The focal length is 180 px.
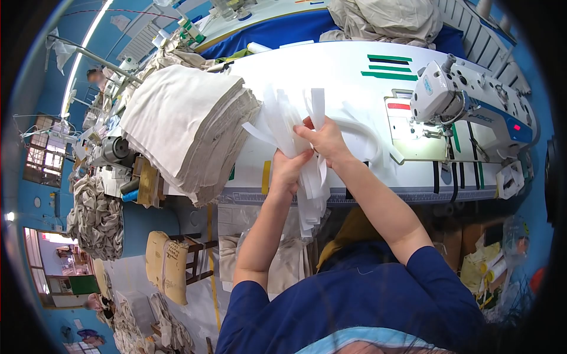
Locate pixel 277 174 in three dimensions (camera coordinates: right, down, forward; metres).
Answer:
(-0.009, -0.012, 0.357)

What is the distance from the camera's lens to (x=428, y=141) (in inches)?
13.61

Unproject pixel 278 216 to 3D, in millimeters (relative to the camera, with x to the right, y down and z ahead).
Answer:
(-7, 73, 360)

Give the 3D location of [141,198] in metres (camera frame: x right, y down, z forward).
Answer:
(-0.518, 0.066, 0.521)

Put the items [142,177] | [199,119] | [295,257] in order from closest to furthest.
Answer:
[199,119], [142,177], [295,257]

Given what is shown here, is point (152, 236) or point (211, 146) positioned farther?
point (152, 236)

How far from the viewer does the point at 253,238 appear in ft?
1.176

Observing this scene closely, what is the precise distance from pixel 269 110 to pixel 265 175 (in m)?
0.177

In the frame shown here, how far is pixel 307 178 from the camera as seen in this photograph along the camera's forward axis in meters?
0.368

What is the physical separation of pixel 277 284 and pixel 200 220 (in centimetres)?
91.9

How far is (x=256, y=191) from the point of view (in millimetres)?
463

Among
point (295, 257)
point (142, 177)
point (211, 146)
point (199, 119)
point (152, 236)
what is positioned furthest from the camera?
point (152, 236)

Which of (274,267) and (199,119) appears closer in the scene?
(199,119)

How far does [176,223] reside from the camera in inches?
52.53

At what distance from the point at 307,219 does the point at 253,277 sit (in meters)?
0.177

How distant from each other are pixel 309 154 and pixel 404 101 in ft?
1.059

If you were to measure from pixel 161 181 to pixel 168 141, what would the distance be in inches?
12.49

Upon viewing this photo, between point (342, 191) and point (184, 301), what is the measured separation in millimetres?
1073

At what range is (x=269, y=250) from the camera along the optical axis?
0.367 m

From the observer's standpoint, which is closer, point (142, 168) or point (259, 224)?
point (259, 224)

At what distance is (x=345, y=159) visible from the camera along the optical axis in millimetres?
309

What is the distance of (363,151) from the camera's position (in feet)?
1.304

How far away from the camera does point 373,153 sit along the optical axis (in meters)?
0.385
